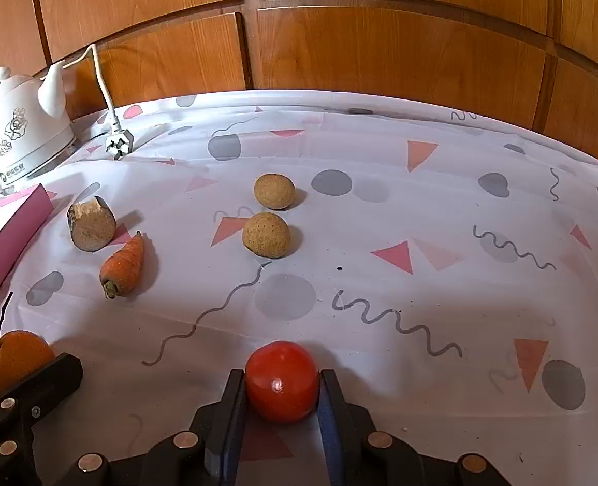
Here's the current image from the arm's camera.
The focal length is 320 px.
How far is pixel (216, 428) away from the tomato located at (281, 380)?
Close to 31 mm.
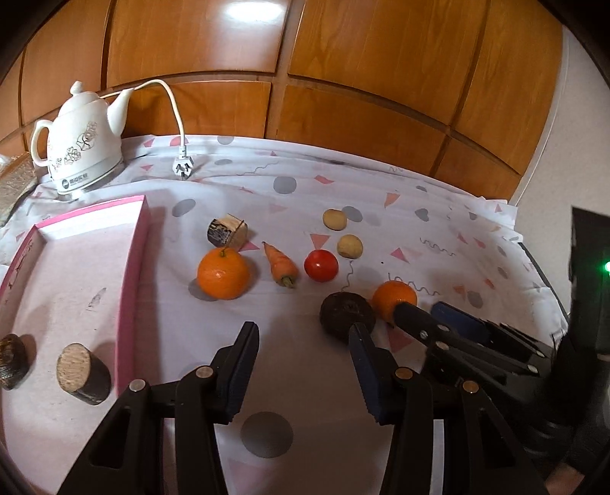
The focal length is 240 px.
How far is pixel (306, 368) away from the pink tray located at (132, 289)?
Close to 143 mm.
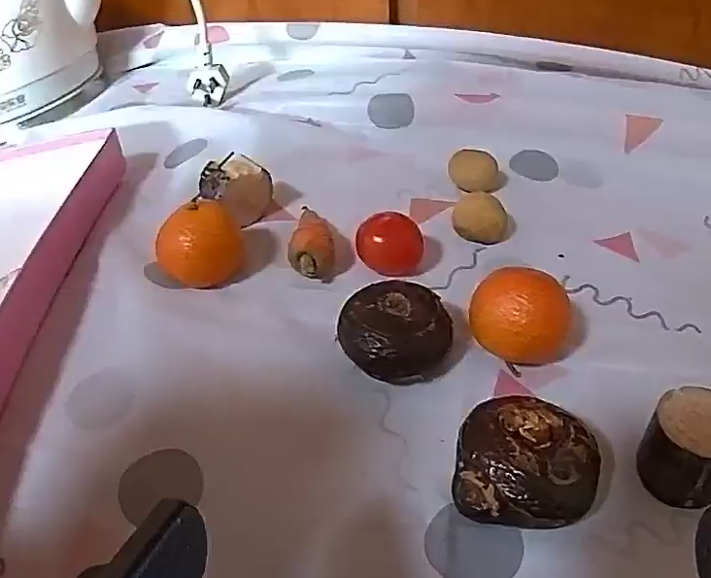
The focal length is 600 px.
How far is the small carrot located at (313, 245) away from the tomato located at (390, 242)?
Close to 34 mm.
